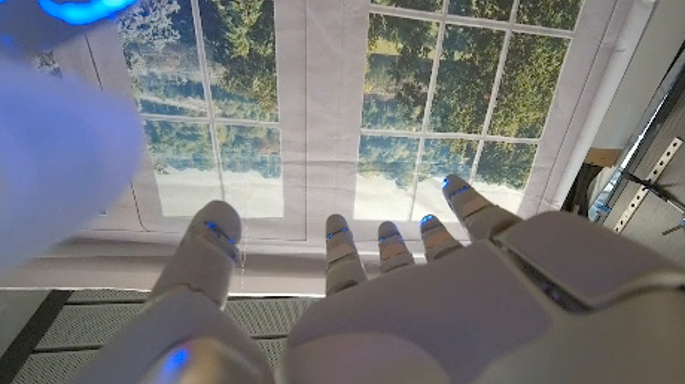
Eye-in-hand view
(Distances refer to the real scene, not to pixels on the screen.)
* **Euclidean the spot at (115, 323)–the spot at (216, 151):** 4.0 ft
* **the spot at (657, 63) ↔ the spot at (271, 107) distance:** 5.7 ft
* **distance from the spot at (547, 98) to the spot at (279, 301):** 4.5 ft
